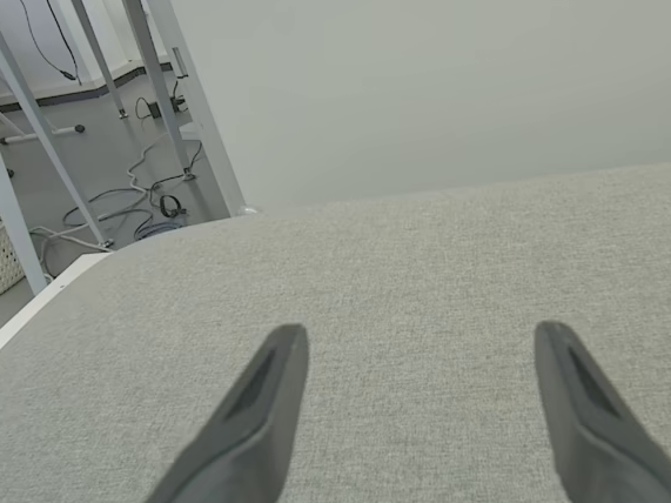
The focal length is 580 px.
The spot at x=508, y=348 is 0.0 inches above the work surface.
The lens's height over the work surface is 7.7 inches.
